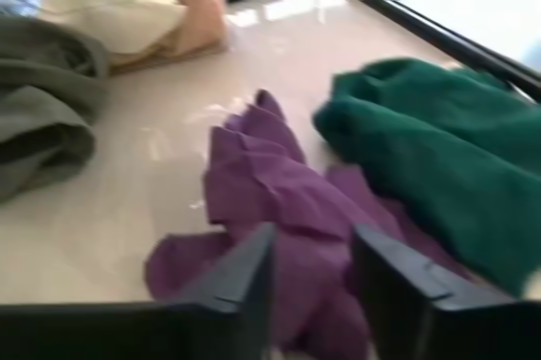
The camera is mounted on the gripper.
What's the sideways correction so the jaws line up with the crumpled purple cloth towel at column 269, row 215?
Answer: 18mm to the left
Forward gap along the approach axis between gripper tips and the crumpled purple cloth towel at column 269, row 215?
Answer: 61mm
